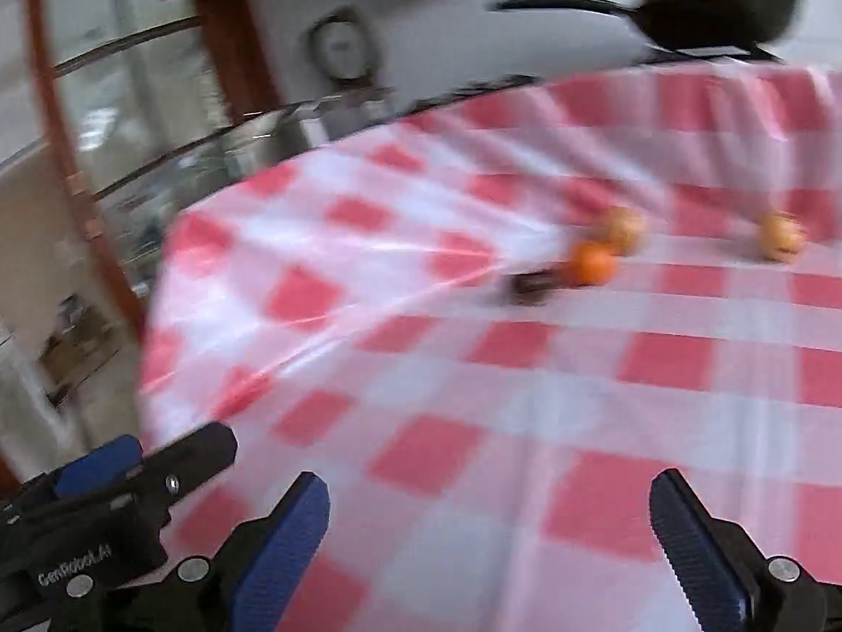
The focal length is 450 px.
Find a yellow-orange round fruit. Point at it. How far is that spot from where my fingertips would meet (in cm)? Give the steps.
Where the fingertips would meet: at (492, 482), depth ≈ 12.9 cm
Yellow-orange round fruit: at (591, 263), depth ≈ 35.1 cm
Forward = object depth - fingertip depth = 35.1 - 12.9 = 22.2 cm
Right of the fingertips ≈ 8.1 cm
Down from the fingertips ≈ -11.3 cm
Straight-line distance = √(forward² + right² + down²) = √(22.2² + 8.1² + (-11.3)²) = 26.2 cm
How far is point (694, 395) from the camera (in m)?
0.234
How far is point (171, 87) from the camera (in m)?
1.062
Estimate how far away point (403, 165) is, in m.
0.456
